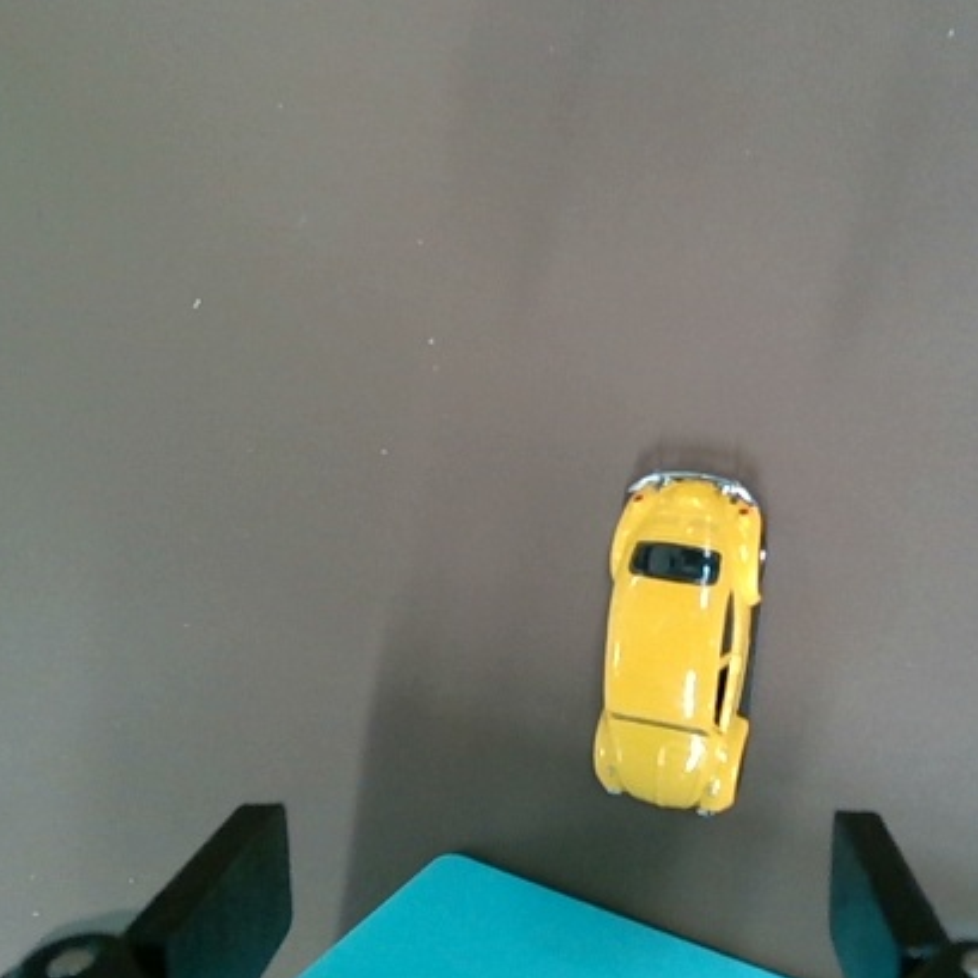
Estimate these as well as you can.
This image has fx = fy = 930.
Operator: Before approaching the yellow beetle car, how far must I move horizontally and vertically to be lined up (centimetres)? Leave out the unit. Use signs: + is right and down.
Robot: [2.8, -0.4]
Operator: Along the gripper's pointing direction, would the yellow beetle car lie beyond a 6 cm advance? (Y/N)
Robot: Y
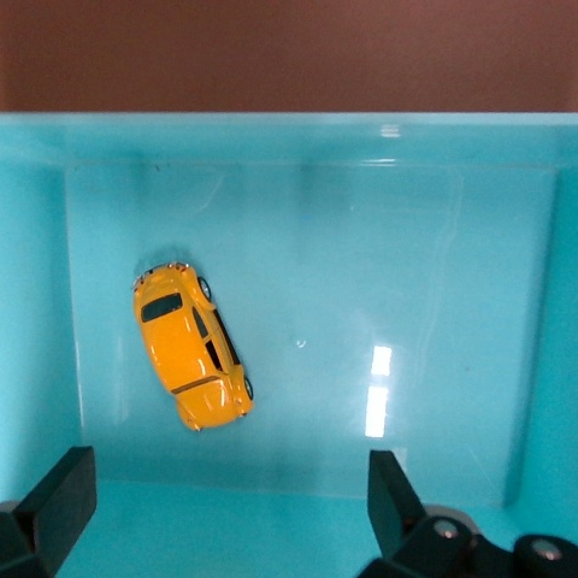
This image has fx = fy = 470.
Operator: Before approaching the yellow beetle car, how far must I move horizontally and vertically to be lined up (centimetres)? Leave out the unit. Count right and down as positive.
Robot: [-2.9, -1.3]
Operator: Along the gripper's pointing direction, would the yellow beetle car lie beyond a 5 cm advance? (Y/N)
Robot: Y
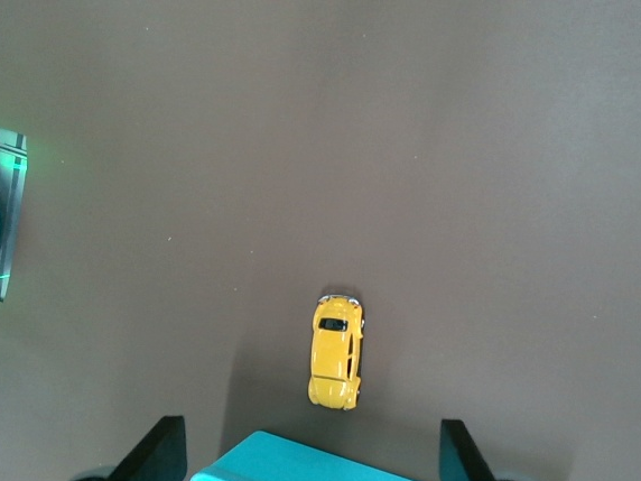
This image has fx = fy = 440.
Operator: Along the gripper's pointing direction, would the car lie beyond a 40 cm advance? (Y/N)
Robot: N
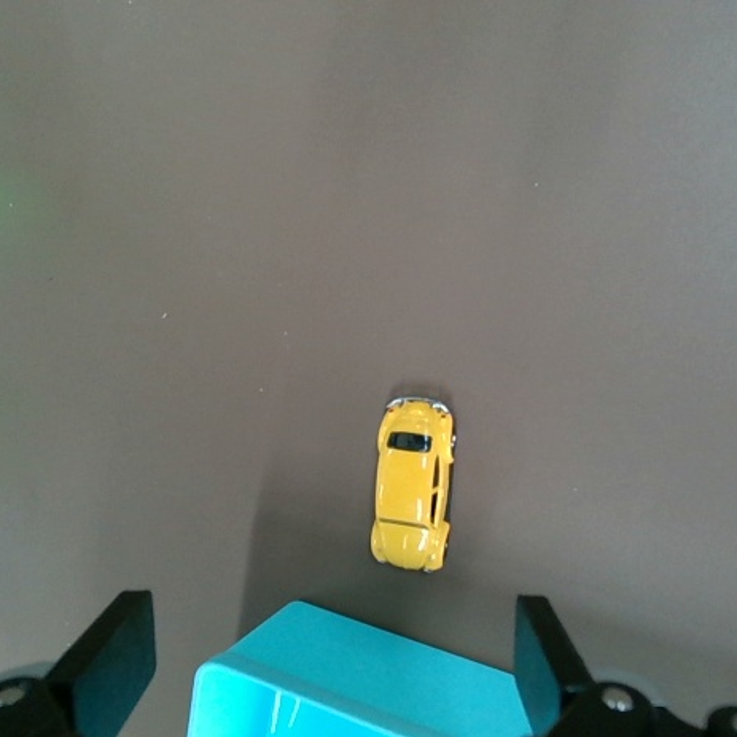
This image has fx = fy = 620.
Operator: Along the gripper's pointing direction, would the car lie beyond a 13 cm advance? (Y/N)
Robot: Y
